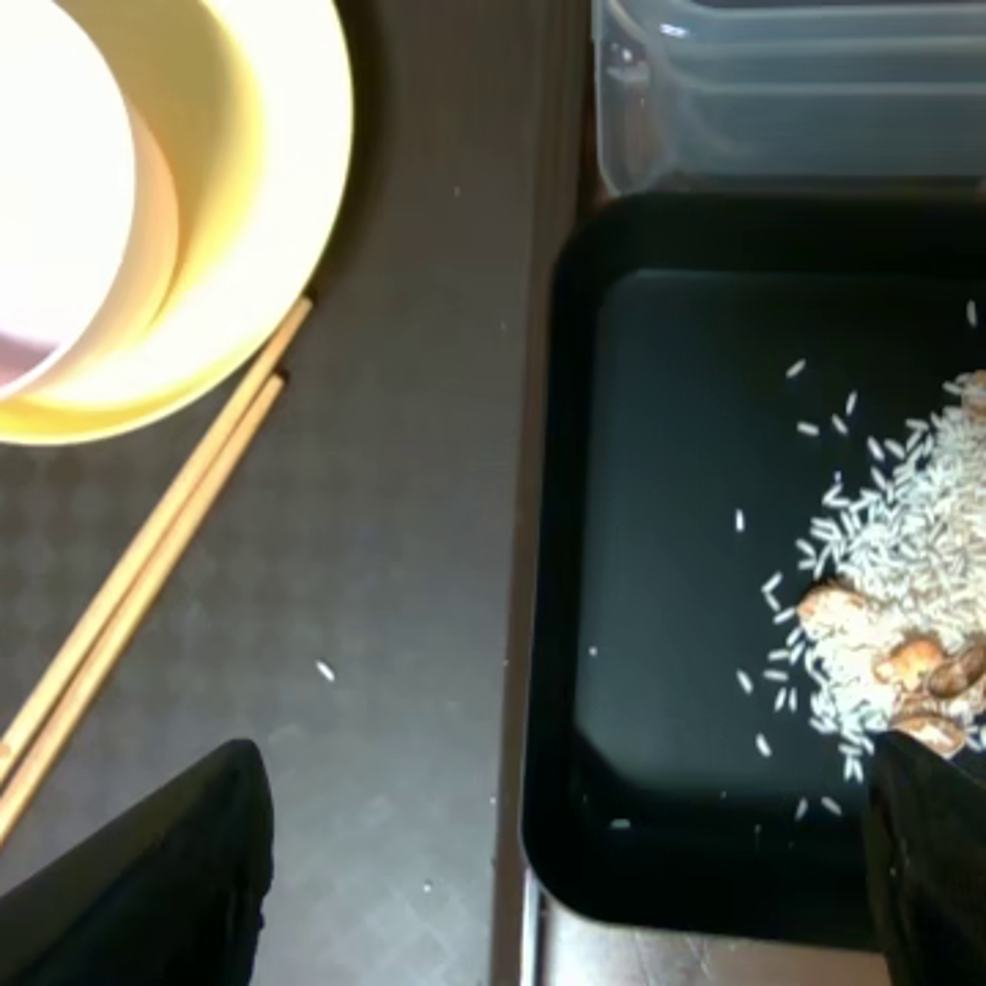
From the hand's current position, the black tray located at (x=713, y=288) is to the right.
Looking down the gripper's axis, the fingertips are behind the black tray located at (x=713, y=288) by 19.1 cm.
